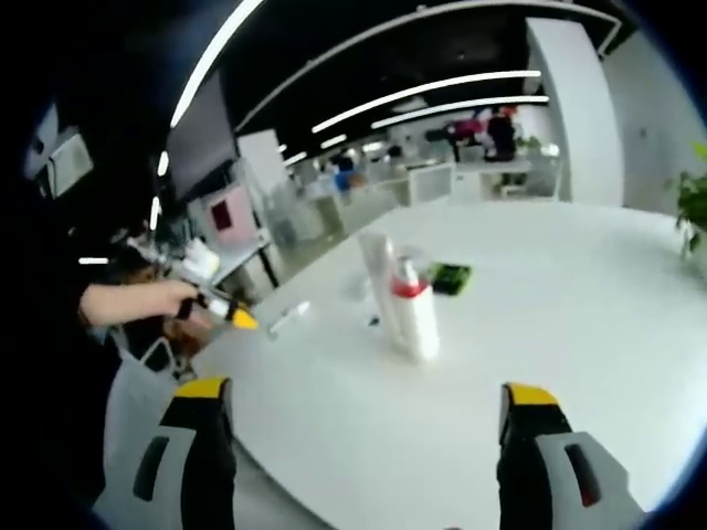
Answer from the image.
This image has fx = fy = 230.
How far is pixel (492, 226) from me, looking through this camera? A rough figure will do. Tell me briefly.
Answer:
Pixel (492, 226) lies at roughly 27 inches from the camera.
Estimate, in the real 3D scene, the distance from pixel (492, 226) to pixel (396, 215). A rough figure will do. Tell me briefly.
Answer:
The real-world distance between pixel (492, 226) and pixel (396, 215) is approximately 21 inches.
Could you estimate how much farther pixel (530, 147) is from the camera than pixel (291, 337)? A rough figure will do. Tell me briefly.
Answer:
The front-to-back separation from pixel (291, 337) back to pixel (530, 147) is 85 inches.
